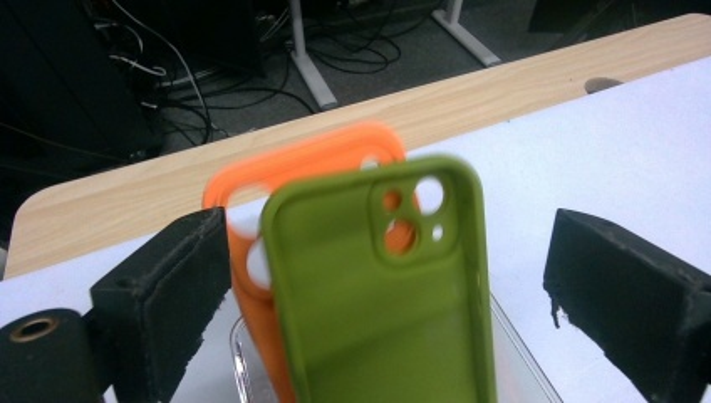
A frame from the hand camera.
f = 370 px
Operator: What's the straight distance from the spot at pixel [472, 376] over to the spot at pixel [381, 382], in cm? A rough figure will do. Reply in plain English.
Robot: The real-world distance between the spot at pixel [472, 376] and the spot at pixel [381, 382] is approximately 4 cm.
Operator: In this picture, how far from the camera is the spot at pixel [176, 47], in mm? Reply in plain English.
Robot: The range from the camera to the spot at pixel [176, 47] is 1346 mm.
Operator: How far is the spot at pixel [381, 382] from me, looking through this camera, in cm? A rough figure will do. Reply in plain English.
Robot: Along the camera's viewing axis, the spot at pixel [381, 382] is 14 cm out.
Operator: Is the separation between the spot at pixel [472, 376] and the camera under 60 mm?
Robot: no
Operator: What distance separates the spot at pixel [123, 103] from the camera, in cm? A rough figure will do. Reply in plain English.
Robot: The spot at pixel [123, 103] sits 104 cm from the camera.
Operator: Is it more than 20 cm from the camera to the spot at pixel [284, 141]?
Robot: yes
